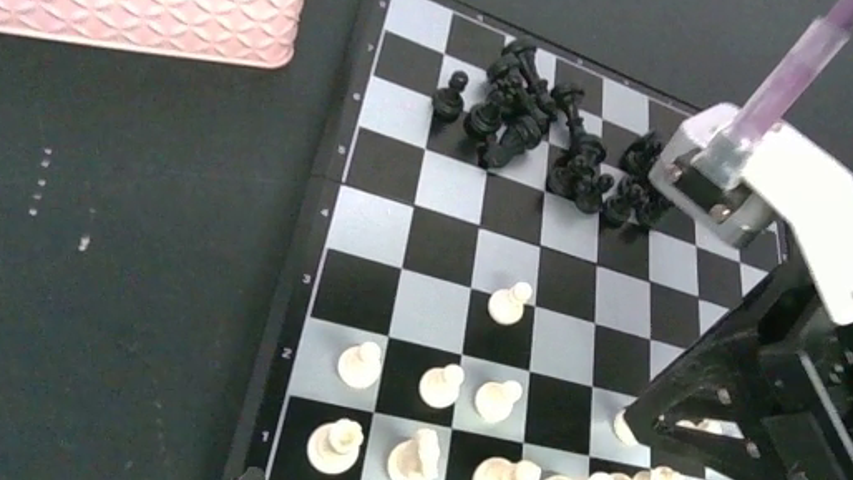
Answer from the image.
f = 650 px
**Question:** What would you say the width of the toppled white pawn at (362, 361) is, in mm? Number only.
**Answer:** 16

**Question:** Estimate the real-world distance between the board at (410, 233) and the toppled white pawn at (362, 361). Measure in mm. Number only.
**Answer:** 70

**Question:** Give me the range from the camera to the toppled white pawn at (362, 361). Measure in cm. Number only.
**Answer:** 23.7

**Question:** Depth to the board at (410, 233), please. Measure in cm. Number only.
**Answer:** 28.5

